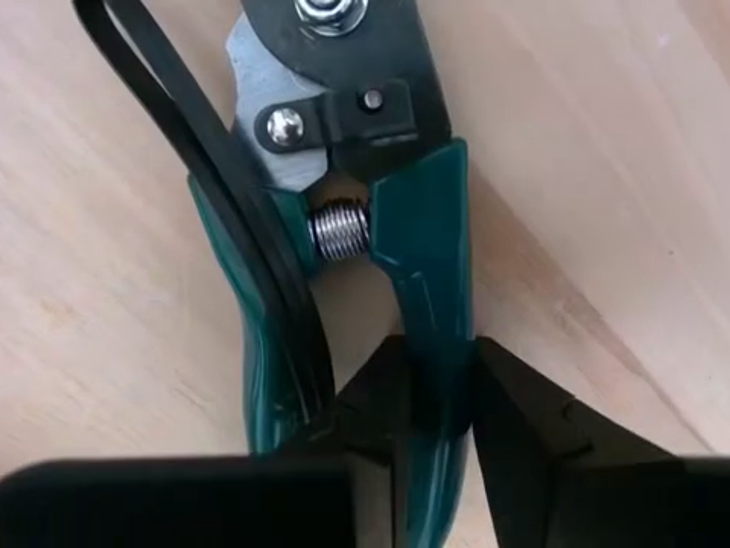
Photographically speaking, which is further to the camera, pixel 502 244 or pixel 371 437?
pixel 502 244

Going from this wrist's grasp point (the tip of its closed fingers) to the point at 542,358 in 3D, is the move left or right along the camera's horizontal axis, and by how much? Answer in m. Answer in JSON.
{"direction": "right", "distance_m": 0.021}

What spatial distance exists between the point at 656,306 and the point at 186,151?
96 mm

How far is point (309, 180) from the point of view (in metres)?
0.084

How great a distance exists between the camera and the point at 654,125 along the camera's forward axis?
0.089 meters

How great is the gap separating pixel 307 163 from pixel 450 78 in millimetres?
31

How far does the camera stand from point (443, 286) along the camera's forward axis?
85 millimetres

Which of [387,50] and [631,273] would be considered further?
[631,273]

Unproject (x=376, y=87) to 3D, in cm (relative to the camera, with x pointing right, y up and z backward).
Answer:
(0.2, 3.0, -7.9)

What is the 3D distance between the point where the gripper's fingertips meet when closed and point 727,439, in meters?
0.071

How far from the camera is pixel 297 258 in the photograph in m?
0.086

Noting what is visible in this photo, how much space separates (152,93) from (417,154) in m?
0.043

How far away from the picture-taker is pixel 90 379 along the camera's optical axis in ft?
0.361

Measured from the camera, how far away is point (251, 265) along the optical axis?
0.085m

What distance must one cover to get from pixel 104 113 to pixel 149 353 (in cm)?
4.9

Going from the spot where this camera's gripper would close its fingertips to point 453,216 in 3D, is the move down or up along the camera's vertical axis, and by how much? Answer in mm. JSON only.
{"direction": "up", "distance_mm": 30}

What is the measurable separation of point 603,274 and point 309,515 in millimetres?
84

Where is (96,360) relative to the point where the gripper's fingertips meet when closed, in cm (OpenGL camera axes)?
(-7.5, 0.2, 0.0)

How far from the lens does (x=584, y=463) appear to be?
0.054m

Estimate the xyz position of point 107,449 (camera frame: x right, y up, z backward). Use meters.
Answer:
(-0.059, -0.040, -0.116)

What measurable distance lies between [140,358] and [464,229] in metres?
0.074

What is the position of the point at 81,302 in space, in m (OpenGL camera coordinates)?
(-0.058, -0.006, -0.104)

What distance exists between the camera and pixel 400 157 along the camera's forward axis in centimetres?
8.1

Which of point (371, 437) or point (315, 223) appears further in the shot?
point (315, 223)

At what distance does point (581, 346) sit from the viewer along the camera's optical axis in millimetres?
103
